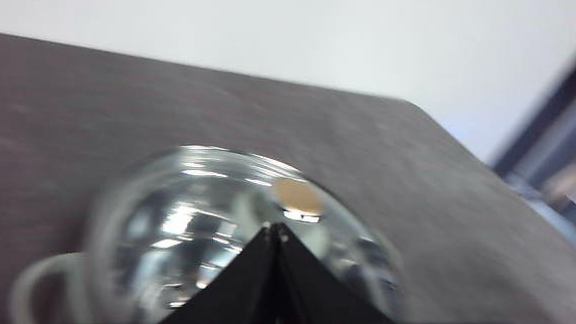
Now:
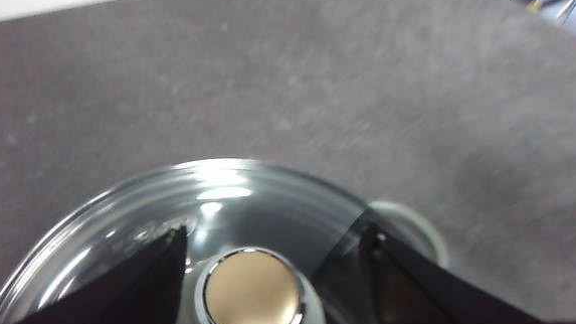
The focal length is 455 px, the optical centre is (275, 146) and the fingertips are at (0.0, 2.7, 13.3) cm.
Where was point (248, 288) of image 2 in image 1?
[296, 195]
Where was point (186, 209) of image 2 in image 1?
[236, 183]
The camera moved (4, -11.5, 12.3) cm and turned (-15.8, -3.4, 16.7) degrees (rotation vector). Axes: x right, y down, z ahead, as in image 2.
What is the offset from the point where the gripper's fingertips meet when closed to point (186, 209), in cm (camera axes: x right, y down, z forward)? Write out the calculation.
Match in image 1: (236, 183)
Lens distortion: small
Without the rotation = (236, 183) rotated by (15.8, 3.4, -16.7) degrees = (257, 64)
Shift in y = 64 - 209 = -145 px
Pixels from centre = 64 - 146 = -82 px
Depth = (focal length · move down - pixels from centre · move ahead) / shift = (455 · (-11.5) - (-82) · 12.3) / (-145) = (-5232.5 - (-1008.6)) / (-145) = -4223.9 / (-145) = 29.1 cm
Right of the camera = (x - centre x) · depth / focal length = (186 - 275) · 29.1 / 455 = -5.7 cm
Down from the camera = (y - centre y) · depth / focal length = (209 - 146) · 29.1 / 455 = 4.0 cm
Offset = (right, down, depth) - fingertips = (-5.7, 4.0, 29.1) - (0.0, 2.7, 13.3) = (-5.7, 1.3, 15.8) cm
Between the fingers? no
